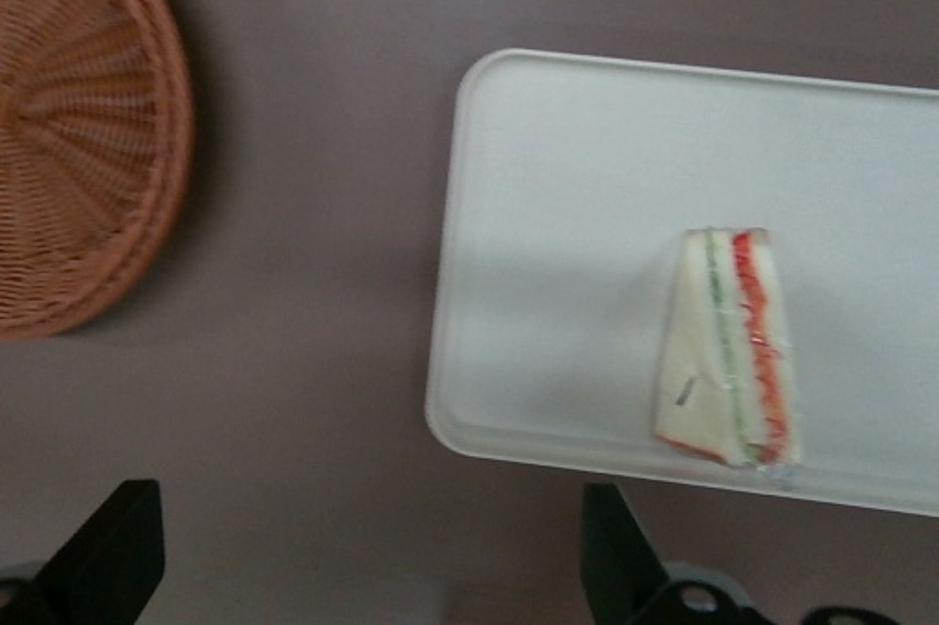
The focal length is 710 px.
I'd like the distance from the camera to the tray at pixel (573, 237). Tell me briefly. 45.1 centimeters, roughly.
Left or right of the claw is the tray at pixel (573, 237)? Tell me briefly. right
Work out whether, in its camera frame, the gripper shifts up or down to point straight at the tray at pixel (573, 237). Tell me briefly. Up, in its own frame.
